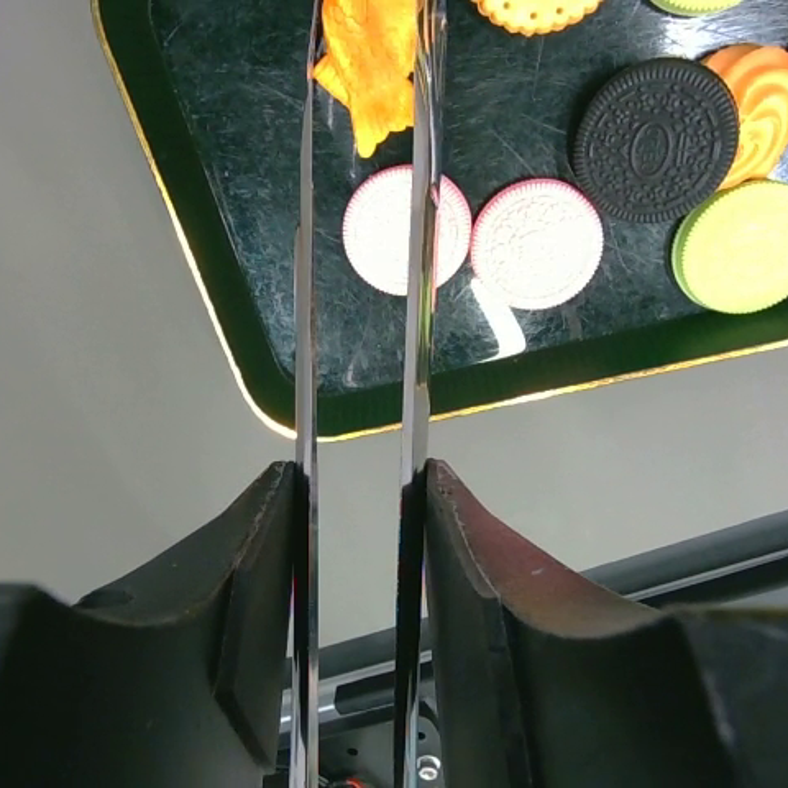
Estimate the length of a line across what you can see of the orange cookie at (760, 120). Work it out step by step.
True span ≈ 3.9 cm
Endpoints: (751, 44), (767, 175)
Span in pixels = √((767 − 751)² + (175 − 44)²) = 132 px
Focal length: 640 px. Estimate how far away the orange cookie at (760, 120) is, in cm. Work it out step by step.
Depth = focal length × true span ÷ span in pixels = 640 × 3.9 ÷ 132 = 18.9 cm
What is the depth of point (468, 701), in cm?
8.7
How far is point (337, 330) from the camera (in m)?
0.252
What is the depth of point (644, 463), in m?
0.267
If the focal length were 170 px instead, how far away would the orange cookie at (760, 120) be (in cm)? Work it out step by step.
Depth = focal length × true span ÷ span in pixels = 170 × 3.9 ÷ 132 = 5.0 cm
